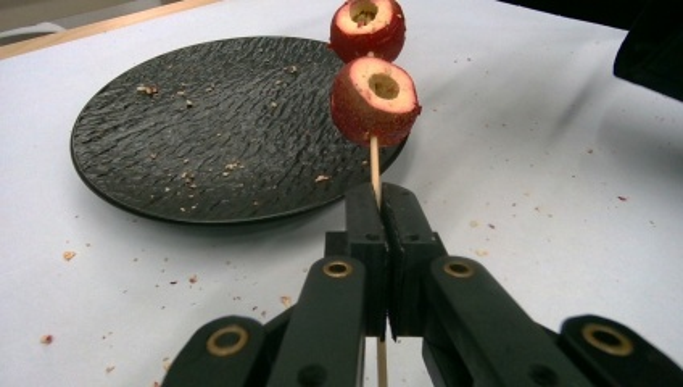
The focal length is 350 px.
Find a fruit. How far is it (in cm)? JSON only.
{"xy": [368, 21], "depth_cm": 12.4}
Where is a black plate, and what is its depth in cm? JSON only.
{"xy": [215, 147], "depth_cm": 21.6}
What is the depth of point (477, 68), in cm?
32.0
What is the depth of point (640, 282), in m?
0.17
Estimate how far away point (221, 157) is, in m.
0.21
